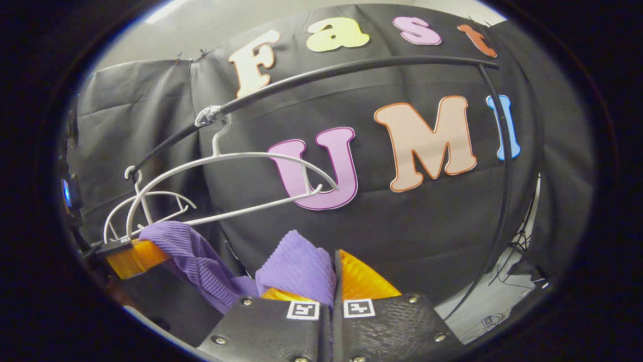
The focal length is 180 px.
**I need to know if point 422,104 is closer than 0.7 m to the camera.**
yes

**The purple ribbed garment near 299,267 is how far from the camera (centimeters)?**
9.9 cm

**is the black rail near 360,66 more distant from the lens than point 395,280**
no

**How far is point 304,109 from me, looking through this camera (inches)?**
21.9 in

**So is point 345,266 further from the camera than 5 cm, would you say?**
yes

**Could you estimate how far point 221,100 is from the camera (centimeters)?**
60.1 cm

